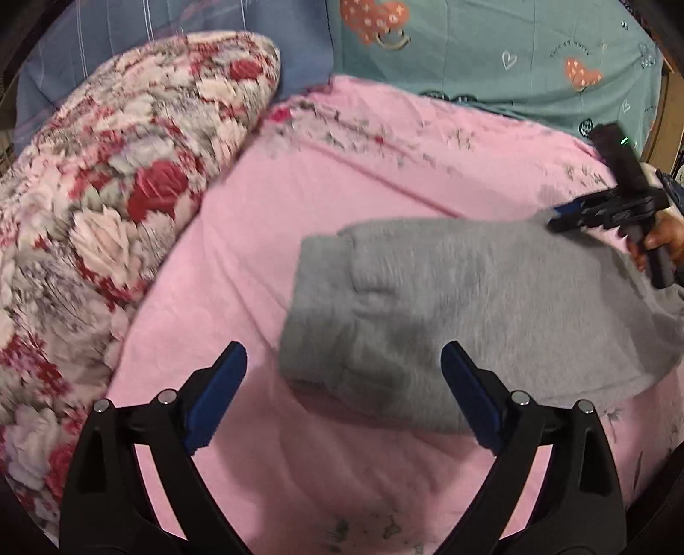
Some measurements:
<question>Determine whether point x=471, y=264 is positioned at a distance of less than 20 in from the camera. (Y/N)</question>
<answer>Y.</answer>
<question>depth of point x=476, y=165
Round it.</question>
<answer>13 in.</answer>
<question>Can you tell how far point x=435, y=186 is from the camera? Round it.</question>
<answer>12 in.</answer>
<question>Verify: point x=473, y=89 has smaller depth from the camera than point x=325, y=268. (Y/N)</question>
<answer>N.</answer>
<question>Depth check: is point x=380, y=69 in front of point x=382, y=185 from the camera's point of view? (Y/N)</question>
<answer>N.</answer>
